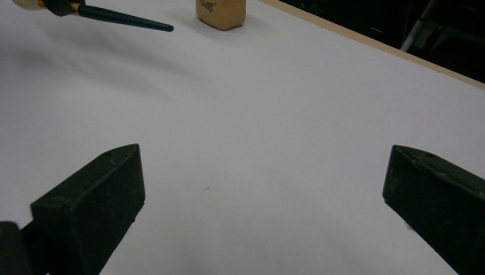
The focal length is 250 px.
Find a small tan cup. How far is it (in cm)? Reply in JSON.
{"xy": [221, 14], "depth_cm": 38.1}
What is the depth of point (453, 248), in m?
0.07
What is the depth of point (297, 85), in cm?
31.1
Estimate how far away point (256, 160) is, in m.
0.22
